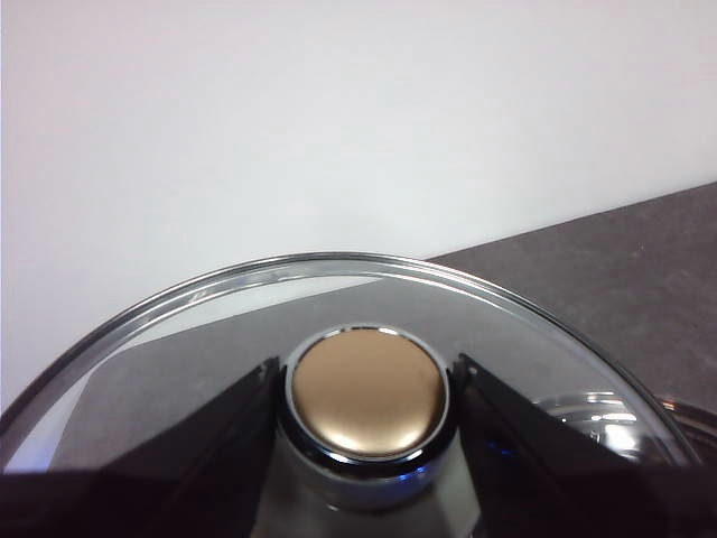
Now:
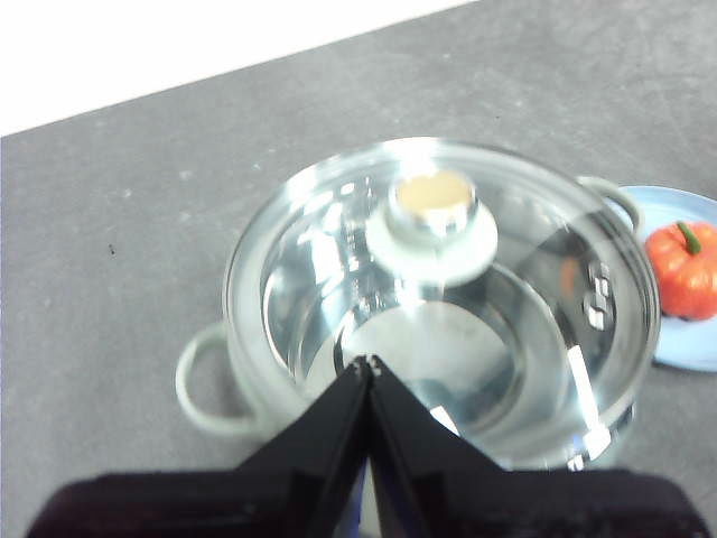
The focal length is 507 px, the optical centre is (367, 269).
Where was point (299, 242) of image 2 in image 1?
hidden
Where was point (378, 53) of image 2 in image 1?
[563, 248]
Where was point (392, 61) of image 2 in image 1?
[578, 257]
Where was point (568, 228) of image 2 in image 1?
out of view
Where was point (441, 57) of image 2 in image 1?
[630, 256]
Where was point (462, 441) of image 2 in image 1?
on the gripper
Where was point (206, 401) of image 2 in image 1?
out of view
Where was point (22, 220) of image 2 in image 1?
hidden
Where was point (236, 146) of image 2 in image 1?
hidden
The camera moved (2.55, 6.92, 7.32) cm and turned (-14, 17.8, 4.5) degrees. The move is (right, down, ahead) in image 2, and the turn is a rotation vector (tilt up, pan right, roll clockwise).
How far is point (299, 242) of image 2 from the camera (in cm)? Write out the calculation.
Match in image 1: hidden, so can't triangulate
Depth ≈ 35.1 cm
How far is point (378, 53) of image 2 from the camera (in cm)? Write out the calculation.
Match in image 1: (563, 248)
Lens distortion: small
Corrected for the turn = (563, 248) rotated by (14, -17.8, -4.5) degrees = (393, 116)
Parallax in y = 116 - 53 = 63 px
Pixels from centre = 116 - 269 = -153 px
Depth = (focal length × move down - pixels from centre × move ahead) / parallax = (507 × 6.92 - (-153) × 7.32) / 63 = (3508.44 - (-1119.96)) / 63 = 4628.4 / 63 = 73.5 cm
